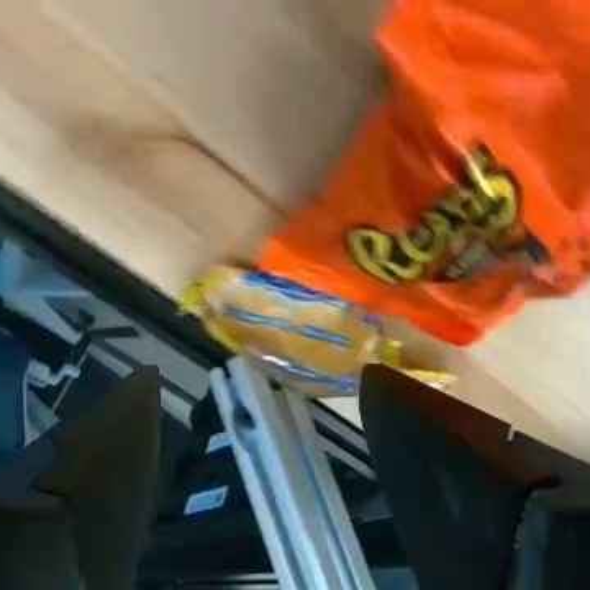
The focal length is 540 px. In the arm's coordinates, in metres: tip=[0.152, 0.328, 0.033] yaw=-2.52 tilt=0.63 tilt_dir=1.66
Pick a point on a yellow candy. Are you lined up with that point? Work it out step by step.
Yellow candy: pixel (300, 330)
Going straight down, the gripper lands at: (309, 288)
Error right in the image ≈ 0.001 m
Error up in the image ≈ -0.013 m
Image right, in the arm's axes = (cos(yaw), sin(yaw)) = (cos(-2.52), sin(-2.52)) = (-0.813, -0.582)
Image up, in the arm's axes = (-sin(yaw), cos(yaw)) = (0.582, -0.813)
Move = error right * image right + error up * image up = 0.001 * (-0.813, -0.582) + (-0.013) * (0.582, -0.813) = (-0.008, 0.010) m
New position = tip + move = (0.152, 0.328) + (-0.008, 0.010) = (0.144, 0.338) m
Length of the move = sqrt((-0.008)^2 + 0.010^2) = 0.013 m
Lined up (within 0.02 m)? 0.013 < 0.02, so yes
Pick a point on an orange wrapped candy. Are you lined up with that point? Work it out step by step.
Orange wrapped candy: pixel (505, 182)
Going straight down, the gripper lands at: (309, 288)
Error right in the image ≈ 0.027 m
Error up in the image ≈ 0.047 m
Image right, in the arm's axes = (cos(yaw), sin(yaw)) = (cos(-2.52), sin(-2.52)) = (-0.813, -0.582)
Image up, in the arm's axes = (-sin(yaw), cos(yaw)) = (0.582, -0.813)
Move = error right * image right + error up * image up = 0.027 * (-0.813, -0.582) + 0.047 * (0.582, -0.813) = (0.005, -0.054) m
New position = tip + move = (0.152, 0.328) + (0.005, -0.054) = (0.157, 0.274) m
Length of the move = sqrt(0.005^2 + (-0.054)^2) = 0.054 m
Lined up (within 0.02 m)? 0.054 >= 0.02, so no
